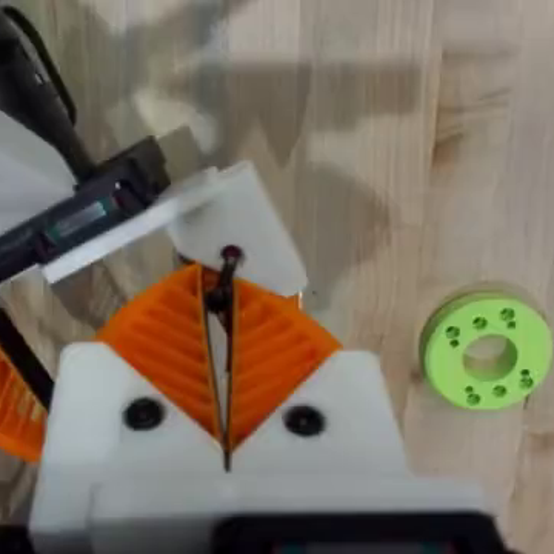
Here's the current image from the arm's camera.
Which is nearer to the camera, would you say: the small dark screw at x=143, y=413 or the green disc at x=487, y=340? the small dark screw
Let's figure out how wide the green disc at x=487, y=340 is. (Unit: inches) 3.5 inches
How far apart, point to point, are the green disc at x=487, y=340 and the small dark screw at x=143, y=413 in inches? 13.8 inches
